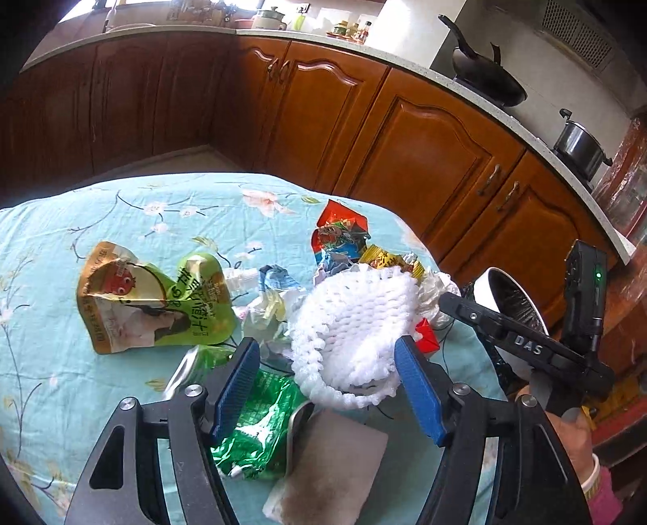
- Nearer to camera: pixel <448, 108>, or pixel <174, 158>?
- pixel <448, 108>
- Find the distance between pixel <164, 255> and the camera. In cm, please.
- 21.4 centimeters
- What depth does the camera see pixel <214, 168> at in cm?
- 110.3 centimeters
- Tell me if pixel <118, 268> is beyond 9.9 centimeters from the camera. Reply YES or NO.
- YES
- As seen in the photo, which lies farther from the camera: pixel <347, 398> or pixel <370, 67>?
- pixel <370, 67>
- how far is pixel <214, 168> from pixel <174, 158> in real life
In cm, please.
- 25.9 centimeters
